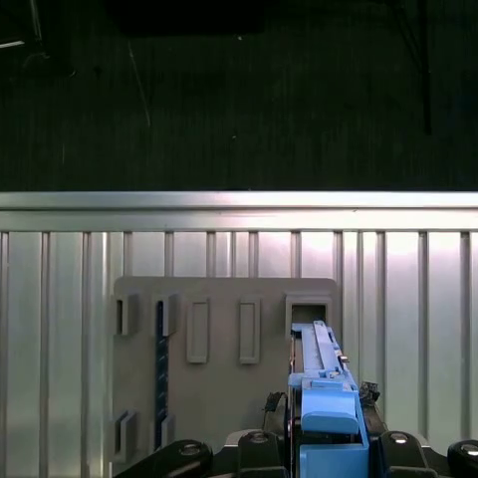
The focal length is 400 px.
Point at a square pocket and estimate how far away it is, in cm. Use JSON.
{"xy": [312, 312], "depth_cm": 35.5}
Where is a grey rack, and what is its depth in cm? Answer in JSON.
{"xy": [216, 383], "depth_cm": 35.6}
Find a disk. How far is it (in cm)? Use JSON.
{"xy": [319, 360], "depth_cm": 18.0}
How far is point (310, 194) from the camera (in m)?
0.369
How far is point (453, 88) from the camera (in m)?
1.189
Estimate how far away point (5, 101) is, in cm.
119.6
